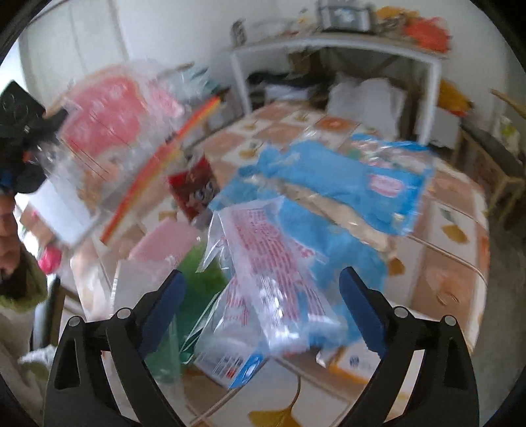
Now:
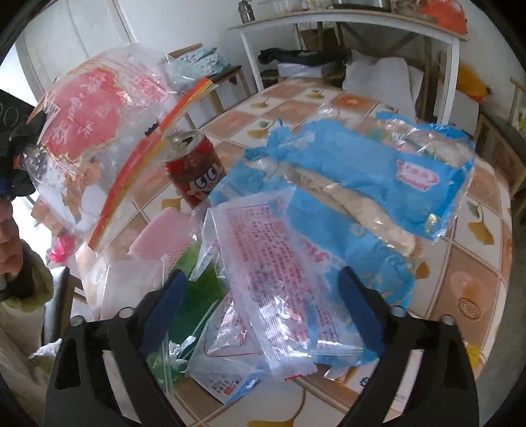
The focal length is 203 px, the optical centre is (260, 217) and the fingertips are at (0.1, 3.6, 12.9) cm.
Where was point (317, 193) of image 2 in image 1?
[301, 202]
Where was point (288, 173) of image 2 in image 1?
[277, 186]
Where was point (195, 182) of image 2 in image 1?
[194, 194]
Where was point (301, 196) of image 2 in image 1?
[289, 204]
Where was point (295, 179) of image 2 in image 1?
[283, 191]
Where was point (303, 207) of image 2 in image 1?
[291, 212]
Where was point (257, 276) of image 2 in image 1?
[257, 263]
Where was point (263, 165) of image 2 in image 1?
[256, 180]
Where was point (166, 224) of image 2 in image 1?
[166, 232]
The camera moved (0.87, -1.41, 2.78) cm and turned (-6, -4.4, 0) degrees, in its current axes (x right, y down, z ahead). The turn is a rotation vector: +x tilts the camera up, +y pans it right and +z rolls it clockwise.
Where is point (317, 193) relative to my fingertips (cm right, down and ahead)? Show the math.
Same point in image 1: (301, 202)
Lens distortion: small
Without the rotation = (301, 202) rotated by (6, 4.4, 0) degrees = (318, 180)
Disparity in y = 180 - 193 = -13 px
Pixels from centre = 180 - 217 = -37 px
Depth = (focal length * move down - pixels from centre * move ahead) / disparity = (203 * (-1.41) - (-37) * 2.78) / (-13) = (-286.23 - (-102.86)) / (-13) = -183.37 / (-13) = 14.1 cm
Right of the camera = (x - centre x) * depth / focal length = (317 - 260) * 14.1 / 203 = 4.0 cm
Down from the camera = (y - centre y) * depth / focal length = (193 - 217) * 14.1 / 203 = -1.7 cm
Offset = (right, down, depth) - fingertips = (4.0, -1.7, 14.1) - (0.1, 3.6, 12.9) = (3.9, -5.3, 1.2) cm
Between the fingers? no
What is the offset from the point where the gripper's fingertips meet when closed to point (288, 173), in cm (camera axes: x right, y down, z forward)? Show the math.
Same point in image 1: (277, 186)
Lens distortion: too large to triangulate
Depth: about 15.6 cm
Right of the camera = (x - centre x) * depth / focal length = (288 - 260) * 15.6 / 203 = 2.2 cm
Down from the camera = (y - centre y) * depth / focal length = (173 - 217) * 15.6 / 203 = -3.4 cm
Offset = (right, down, depth) - fingertips = (2.2, -3.4, 15.6) - (0.1, 3.6, 12.9) = (2.1, -7.0, 2.7) cm
Between the fingers? no
